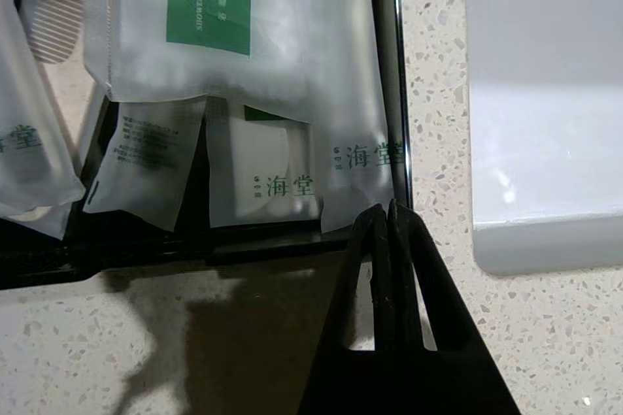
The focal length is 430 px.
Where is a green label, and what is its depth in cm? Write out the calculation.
Pixel: (208, 40)
Opposite edges: (166, 28), (250, 28)
Size in the image = 250 − 166 = 84 px
Real size ≈ 2.9 cm
Depth = focal length × real size / size in the image = 430 × 2.9 / 84 = 14.8 cm
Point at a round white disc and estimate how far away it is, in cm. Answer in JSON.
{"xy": [257, 166], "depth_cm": 18.0}
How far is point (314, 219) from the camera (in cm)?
18.7
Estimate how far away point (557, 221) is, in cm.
35.3
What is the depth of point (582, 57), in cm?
36.3
